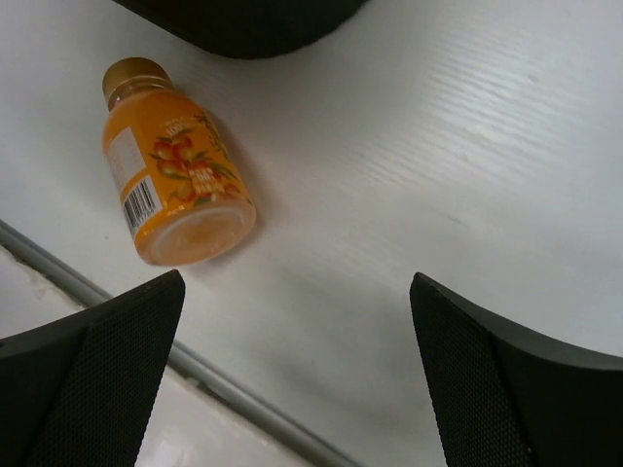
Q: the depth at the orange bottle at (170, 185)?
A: about 17.3 cm
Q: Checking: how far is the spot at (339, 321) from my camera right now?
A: about 22.6 cm
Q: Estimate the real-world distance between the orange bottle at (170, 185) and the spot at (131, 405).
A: about 9.7 cm
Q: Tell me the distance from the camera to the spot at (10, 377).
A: about 6.6 cm
